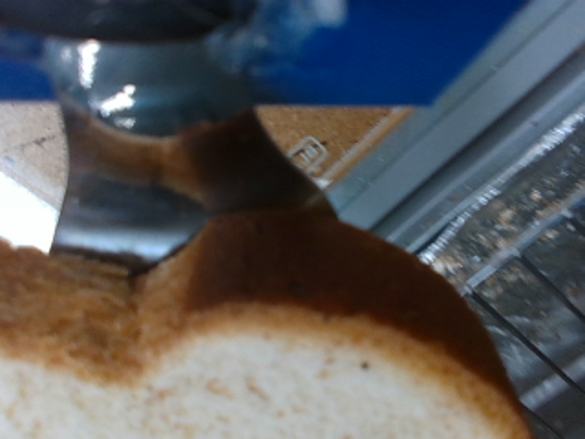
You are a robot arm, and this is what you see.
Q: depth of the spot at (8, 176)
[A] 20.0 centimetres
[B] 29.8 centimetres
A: [B] 29.8 centimetres
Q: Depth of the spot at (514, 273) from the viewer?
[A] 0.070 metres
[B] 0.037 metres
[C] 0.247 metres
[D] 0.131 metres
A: [C] 0.247 metres
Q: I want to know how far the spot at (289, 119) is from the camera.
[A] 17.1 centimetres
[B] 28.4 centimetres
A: [B] 28.4 centimetres
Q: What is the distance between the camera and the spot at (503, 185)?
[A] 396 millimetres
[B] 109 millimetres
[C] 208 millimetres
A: [C] 208 millimetres
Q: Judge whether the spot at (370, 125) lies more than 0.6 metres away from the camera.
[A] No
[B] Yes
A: [A] No
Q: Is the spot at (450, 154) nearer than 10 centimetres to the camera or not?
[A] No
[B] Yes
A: [A] No
